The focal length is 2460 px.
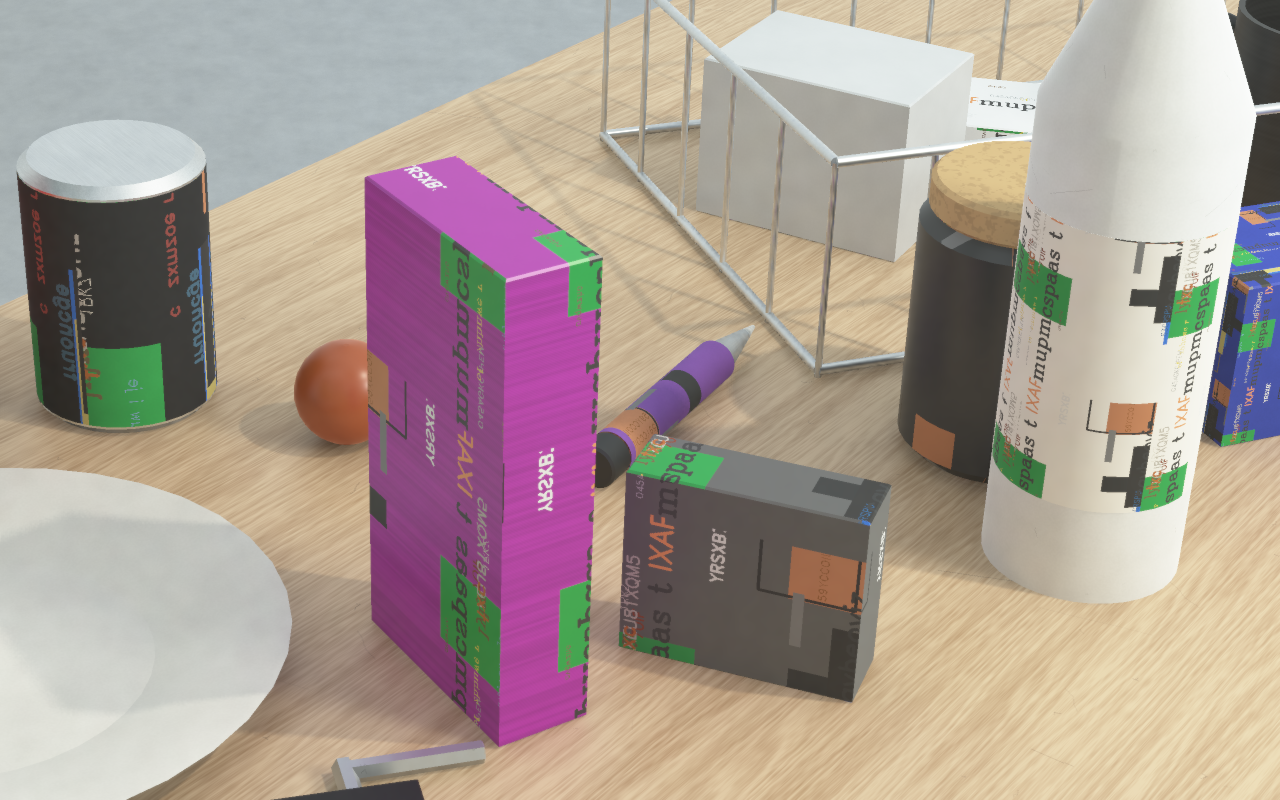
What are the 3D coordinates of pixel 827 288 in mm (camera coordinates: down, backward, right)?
(-47, -1047, 80)

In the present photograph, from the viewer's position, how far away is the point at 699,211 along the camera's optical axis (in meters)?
1.212

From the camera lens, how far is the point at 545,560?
805 mm

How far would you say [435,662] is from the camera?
856mm

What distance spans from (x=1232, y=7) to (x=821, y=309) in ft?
1.866

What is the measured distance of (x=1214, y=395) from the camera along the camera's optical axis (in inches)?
40.40

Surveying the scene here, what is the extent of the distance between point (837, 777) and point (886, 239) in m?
0.401

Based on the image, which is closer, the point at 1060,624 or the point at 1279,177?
the point at 1060,624

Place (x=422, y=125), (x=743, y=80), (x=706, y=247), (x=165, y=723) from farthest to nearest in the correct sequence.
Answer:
(x=422, y=125), (x=706, y=247), (x=743, y=80), (x=165, y=723)

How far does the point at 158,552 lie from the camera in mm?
907

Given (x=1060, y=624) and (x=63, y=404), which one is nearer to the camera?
(x=1060, y=624)

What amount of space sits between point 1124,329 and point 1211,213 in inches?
1.98

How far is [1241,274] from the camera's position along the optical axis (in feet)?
3.289

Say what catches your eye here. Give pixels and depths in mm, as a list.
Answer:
- ball (335,392): 976 mm
- hex key (406,763): 813 mm

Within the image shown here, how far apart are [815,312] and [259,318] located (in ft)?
0.823

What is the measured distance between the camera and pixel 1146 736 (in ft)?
2.793

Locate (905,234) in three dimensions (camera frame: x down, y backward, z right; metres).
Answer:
(-0.079, -1.174, 0.127)

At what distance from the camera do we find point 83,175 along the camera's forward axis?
95.8cm
